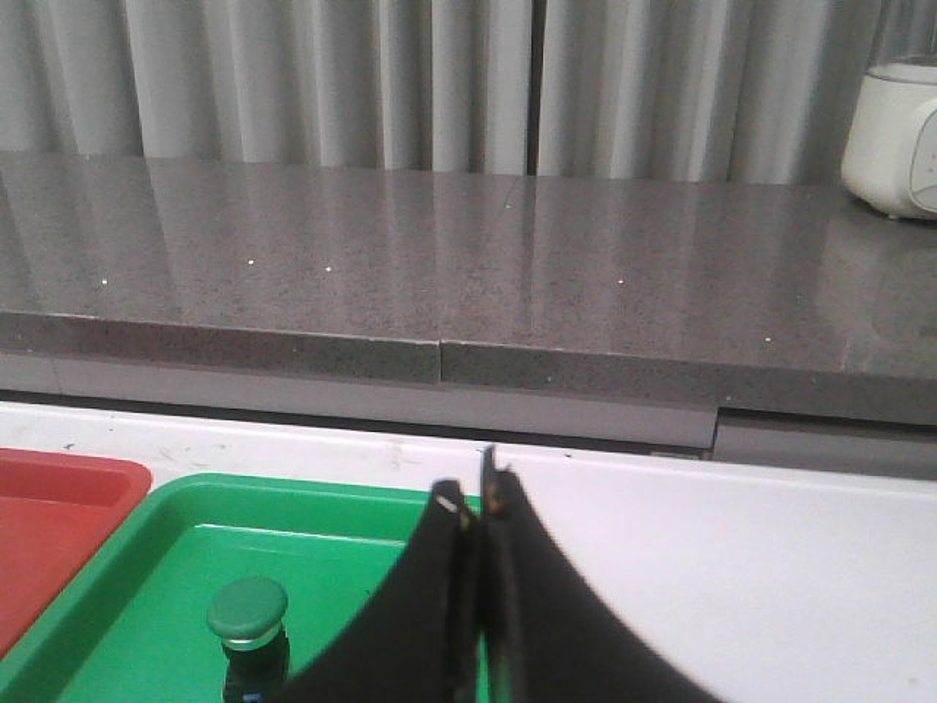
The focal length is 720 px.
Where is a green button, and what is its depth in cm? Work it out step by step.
Location: (245, 611)
Edge pixels: (226, 587), (273, 634)
Span in pixels = sqrt((273 - 226)**2 + (634 - 587)**2) = 66 px
Real span ~ 3.4 cm
Distance = focal length * real span / span in pixels = 720 * 3.4 / 66 = 37.1 cm
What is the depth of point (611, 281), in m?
0.710
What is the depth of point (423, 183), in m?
1.080
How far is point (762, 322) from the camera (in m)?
0.619
